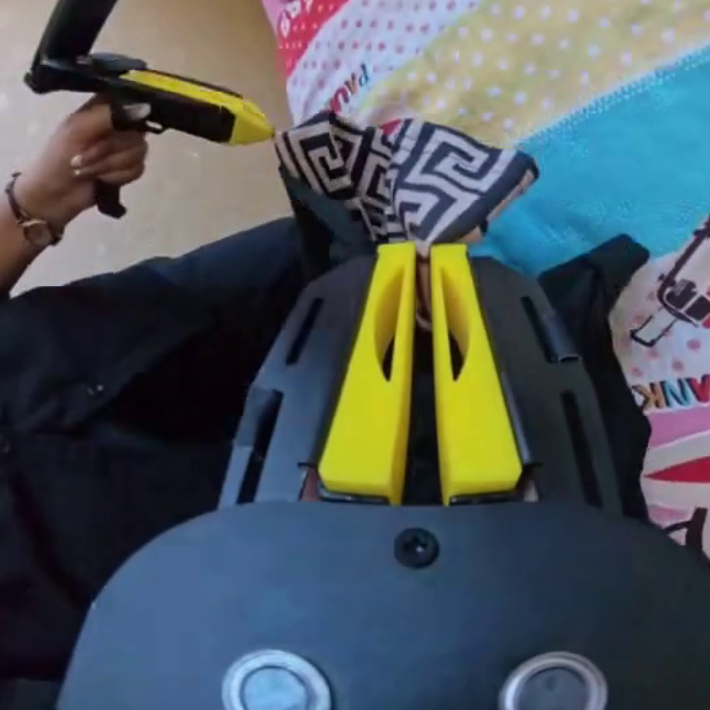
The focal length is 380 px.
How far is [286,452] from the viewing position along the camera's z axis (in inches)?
2.83

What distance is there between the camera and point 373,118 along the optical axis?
285 millimetres

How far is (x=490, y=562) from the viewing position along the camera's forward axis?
1.95 inches

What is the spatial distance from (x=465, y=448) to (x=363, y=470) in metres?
0.02

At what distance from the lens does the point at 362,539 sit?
5.5 centimetres

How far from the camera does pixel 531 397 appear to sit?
7.2 cm

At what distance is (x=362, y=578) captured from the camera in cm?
5.1

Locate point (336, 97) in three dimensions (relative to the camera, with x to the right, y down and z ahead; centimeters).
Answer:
(-2.5, -24.3, 30.7)

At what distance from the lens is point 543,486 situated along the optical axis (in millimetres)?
61

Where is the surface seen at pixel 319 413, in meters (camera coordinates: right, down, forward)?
(-0.007, 0.012, 0.077)

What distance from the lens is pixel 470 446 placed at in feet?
0.22

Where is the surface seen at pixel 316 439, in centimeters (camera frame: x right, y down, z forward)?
(-0.7, 1.6, 7.3)

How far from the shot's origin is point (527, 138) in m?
0.20
